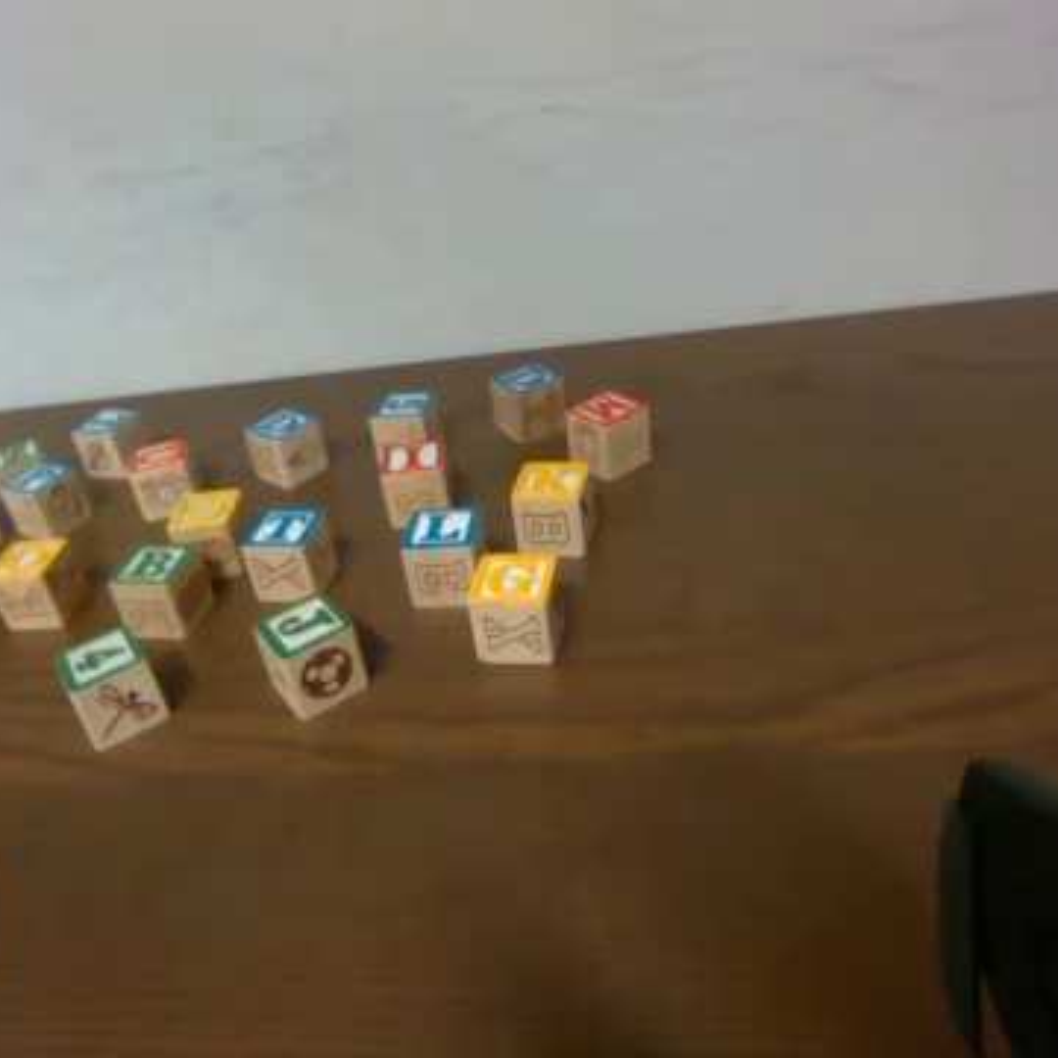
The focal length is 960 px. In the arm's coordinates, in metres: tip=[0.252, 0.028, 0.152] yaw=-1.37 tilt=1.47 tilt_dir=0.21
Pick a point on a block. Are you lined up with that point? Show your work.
Block: at (307, 636)
Going straight down, the gripper lands: below the picture
Error right in the picture ~ -0.068 m
Error up in the picture ~ 0.215 m
Picture right, in the arm's axes = (cos(yaw), sin(yaw)) = (cos(-1.37), sin(-1.37)) = (0.199, -0.980)
Picture up, in the arm's axes = (-sin(yaw), cos(yaw)) = (0.980, 0.199)
Move = error right * picture right + error up * picture up = -0.068 * (0.199, -0.980) + 0.215 * (0.980, 0.199) = (0.197, 0.109) m
Target = tip + move = (0.252, 0.028) + (0.197, 0.109) = (0.449, 0.137) m
Length of the move = sqrt(0.197**2 + 0.109**2) = 0.225 m
Lined up (within 0.02 m)? 0.225 >= 0.02, so no
